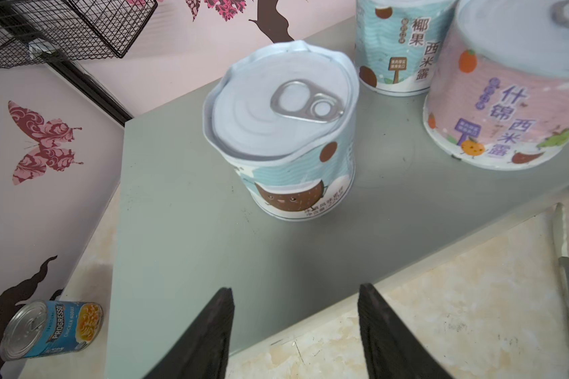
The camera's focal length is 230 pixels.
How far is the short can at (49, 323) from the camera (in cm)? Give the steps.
Actual size ≈ 9.3 cm
Edges: (47, 301), (54, 354)
Size in pixels = sqrt((54 - 47)^2 + (354 - 301)^2) = 53 px
Distance from the camera = focal length * actual size / size in pixels = 230 * 9.3 / 53 = 40.4 cm
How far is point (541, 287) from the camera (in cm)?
36.5
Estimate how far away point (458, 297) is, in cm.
38.1
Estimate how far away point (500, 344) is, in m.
0.34
